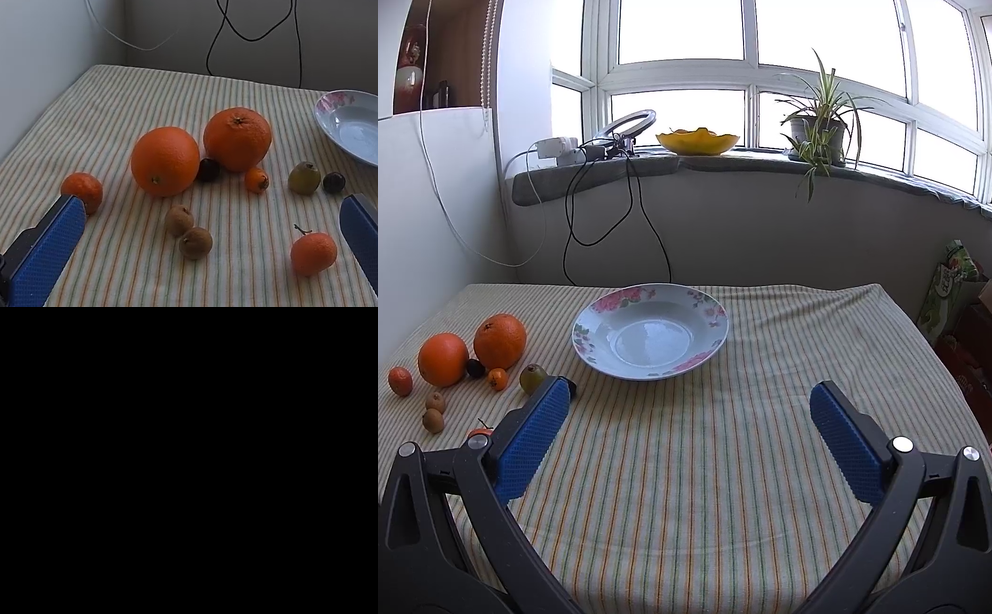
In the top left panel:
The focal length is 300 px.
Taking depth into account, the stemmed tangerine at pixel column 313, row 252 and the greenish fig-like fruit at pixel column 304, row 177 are 9.7 centimeters apart.
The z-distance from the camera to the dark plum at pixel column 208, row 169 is 31.3 centimeters.
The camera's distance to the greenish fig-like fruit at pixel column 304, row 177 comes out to 29.0 centimeters.
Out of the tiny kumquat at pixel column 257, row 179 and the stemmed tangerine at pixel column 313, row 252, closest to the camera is the stemmed tangerine.
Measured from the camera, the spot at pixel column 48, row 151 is 33.4 centimeters away.
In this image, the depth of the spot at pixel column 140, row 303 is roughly 21.0 centimeters.
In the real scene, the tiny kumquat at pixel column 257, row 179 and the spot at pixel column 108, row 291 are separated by 17.3 centimeters, point to point.
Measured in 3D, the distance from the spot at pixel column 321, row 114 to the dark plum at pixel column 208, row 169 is 17.8 centimeters.
